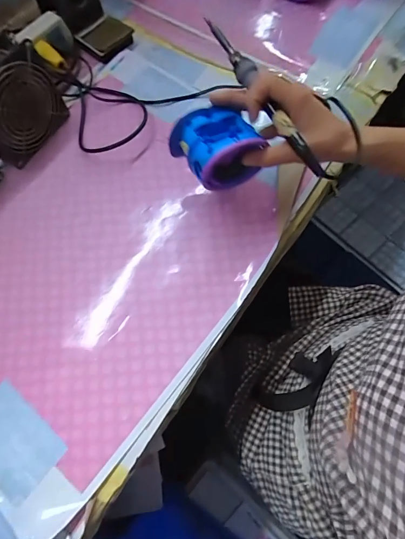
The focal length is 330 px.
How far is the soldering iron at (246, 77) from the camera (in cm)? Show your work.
Edges: (211, 22), (318, 177)
Real span parallel to the image plane ≈ 19.1 cm
Apparent span = √((318 − 211)² + (177 − 22)²) = 188 px
Depth = focal length × real span ÷ apparent span = 330 × 19.1 ÷ 188 = 33.5 cm
